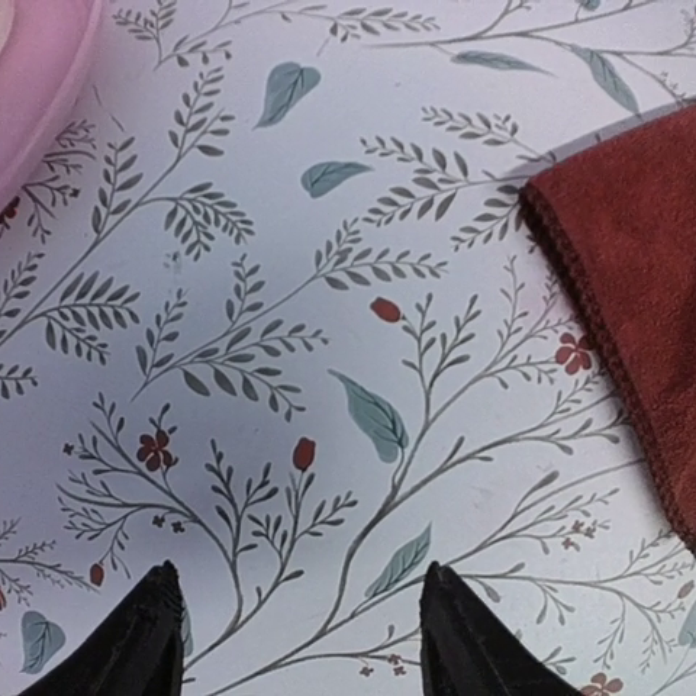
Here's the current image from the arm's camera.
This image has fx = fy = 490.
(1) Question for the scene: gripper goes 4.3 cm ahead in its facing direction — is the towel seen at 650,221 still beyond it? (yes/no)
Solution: yes
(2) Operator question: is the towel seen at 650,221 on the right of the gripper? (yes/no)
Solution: yes
